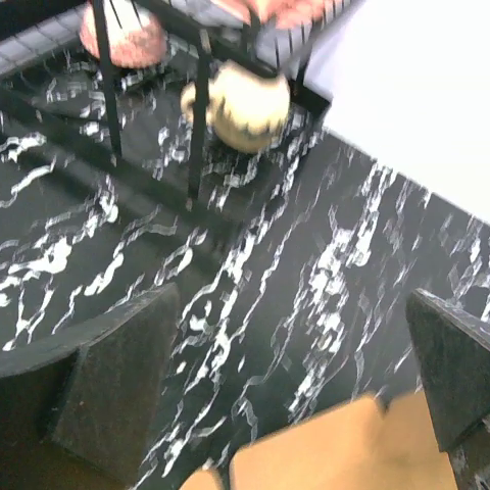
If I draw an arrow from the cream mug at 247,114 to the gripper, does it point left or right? Right.
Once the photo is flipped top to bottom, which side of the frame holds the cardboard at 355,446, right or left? Right.
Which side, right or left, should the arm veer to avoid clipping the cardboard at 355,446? Left.
